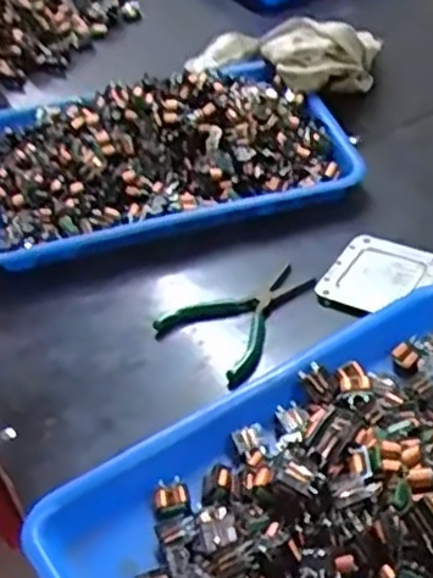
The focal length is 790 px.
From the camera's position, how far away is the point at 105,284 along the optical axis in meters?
0.646

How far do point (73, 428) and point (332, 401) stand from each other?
0.173 m

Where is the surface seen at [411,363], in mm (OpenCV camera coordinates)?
(130, 50, 519)

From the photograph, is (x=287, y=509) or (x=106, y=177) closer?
(x=287, y=509)

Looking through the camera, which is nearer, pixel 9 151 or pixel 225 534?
pixel 225 534

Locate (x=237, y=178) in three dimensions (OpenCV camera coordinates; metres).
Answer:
(0.018, -0.093, 0.693)

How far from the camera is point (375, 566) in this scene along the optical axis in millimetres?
354

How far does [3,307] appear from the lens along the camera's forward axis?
0.634 m

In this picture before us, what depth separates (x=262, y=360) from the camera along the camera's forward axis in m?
0.565

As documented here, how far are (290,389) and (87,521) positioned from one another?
15.0cm

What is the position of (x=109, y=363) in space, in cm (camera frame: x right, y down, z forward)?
(-7.9, 5.6, 58.8)

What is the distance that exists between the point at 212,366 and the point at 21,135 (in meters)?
0.337

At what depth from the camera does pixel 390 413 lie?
453 millimetres

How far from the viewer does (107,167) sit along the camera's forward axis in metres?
0.702

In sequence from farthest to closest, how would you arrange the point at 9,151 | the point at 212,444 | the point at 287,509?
1. the point at 9,151
2. the point at 212,444
3. the point at 287,509

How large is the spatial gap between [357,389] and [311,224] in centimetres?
22.0

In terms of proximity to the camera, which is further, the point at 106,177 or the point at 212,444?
the point at 106,177

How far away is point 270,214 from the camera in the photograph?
0.680m

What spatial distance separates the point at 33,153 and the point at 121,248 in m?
0.147

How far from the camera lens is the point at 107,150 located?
0.710 metres

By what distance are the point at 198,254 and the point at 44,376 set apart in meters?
0.167

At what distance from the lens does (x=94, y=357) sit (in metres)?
0.596

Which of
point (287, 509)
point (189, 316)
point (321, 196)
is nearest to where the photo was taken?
point (287, 509)
